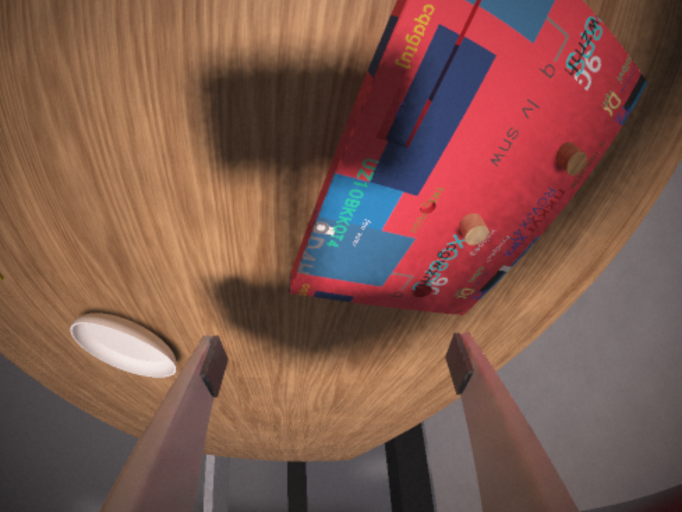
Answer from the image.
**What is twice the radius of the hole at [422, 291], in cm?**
1

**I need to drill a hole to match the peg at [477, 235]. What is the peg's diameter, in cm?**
1

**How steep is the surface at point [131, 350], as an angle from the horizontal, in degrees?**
1

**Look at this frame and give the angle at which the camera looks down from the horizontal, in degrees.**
42

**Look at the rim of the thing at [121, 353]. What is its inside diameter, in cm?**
9

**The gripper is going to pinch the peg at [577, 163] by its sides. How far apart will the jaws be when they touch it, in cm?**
1

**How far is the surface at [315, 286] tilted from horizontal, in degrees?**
0

